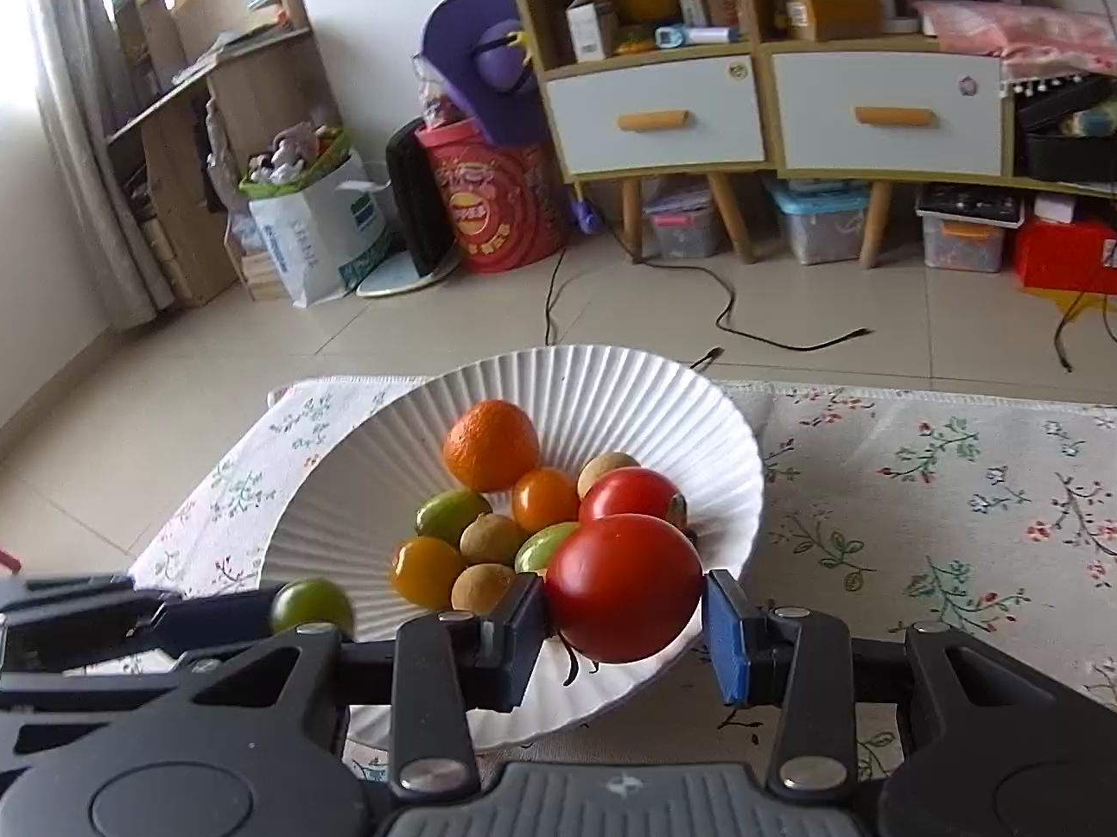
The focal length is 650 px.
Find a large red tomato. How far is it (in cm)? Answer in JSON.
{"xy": [625, 586], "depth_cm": 13.4}
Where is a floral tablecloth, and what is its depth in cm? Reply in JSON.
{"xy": [1060, 525], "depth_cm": 21.9}
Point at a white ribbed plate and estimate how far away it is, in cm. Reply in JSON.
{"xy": [343, 508], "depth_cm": 27.5}
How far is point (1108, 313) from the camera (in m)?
0.81
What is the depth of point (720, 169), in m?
1.00
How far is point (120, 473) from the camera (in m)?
1.09
